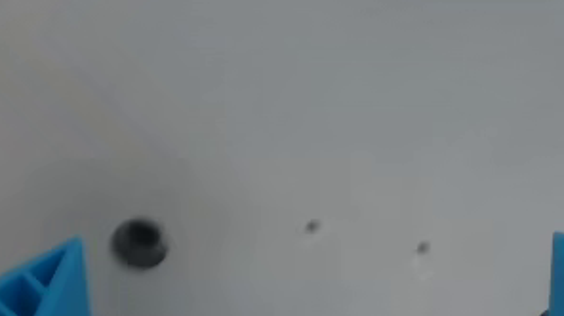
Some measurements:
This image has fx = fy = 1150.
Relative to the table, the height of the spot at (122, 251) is 0 millimeters.
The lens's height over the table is 334 millimeters.
